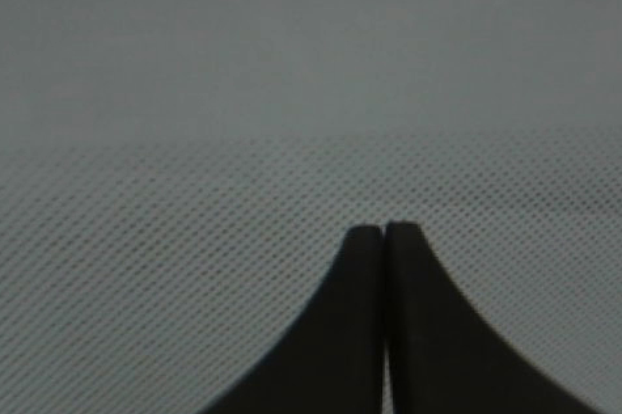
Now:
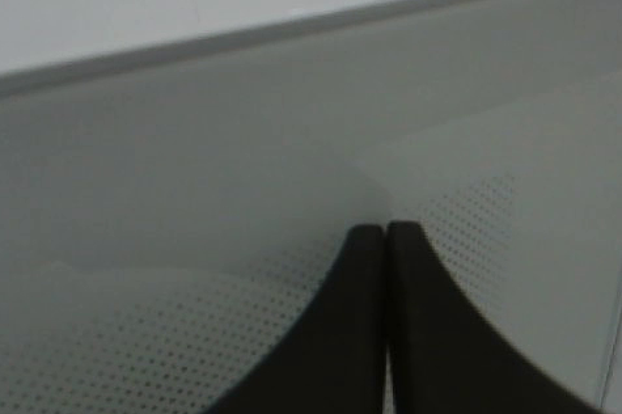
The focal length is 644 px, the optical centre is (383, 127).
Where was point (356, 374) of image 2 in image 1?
on the gripper
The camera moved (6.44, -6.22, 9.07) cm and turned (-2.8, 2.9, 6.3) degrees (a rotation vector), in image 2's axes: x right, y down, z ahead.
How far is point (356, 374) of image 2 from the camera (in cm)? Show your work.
Same point in image 1: it moves with the camera, so can't triangulate
Depth by eye ≈ 7.3 cm
